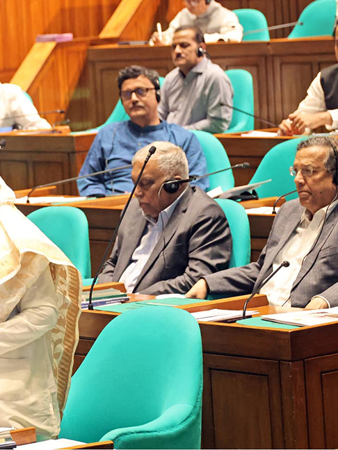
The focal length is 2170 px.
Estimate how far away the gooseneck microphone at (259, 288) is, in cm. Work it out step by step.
Edge pixels: (288, 261), (242, 318)
Actual span across the view ≈ 21.7 cm
Span in pixels = √((288 - 242)² + (318 - 261)²) = 73 px
Depth = focal length · actual span / span in pixels = 2170 · 21.7 / 73 = 645.1 cm
